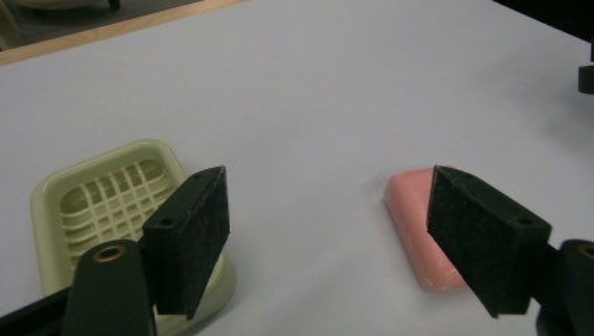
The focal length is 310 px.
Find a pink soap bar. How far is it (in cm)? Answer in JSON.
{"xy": [409, 185], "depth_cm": 20.1}
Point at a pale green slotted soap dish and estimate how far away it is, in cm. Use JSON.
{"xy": [95, 199], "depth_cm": 20.0}
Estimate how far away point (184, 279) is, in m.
0.07
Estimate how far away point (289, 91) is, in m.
0.29
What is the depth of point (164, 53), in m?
0.33
